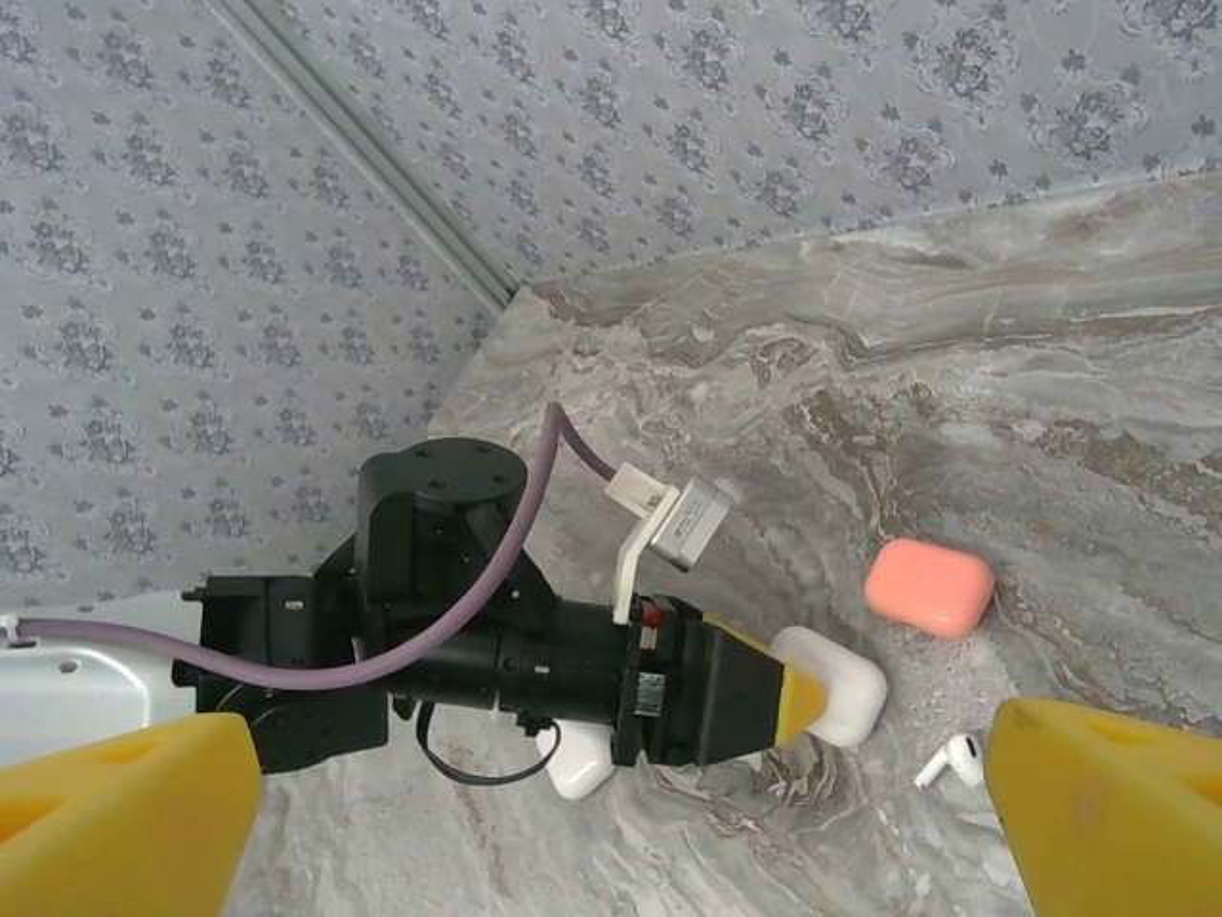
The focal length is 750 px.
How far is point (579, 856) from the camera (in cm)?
41.3
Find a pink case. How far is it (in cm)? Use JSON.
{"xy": [930, 587], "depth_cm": 36.7}
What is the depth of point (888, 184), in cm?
58.0
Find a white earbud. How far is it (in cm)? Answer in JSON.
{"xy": [961, 755], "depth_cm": 32.5}
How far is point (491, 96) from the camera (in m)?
0.698
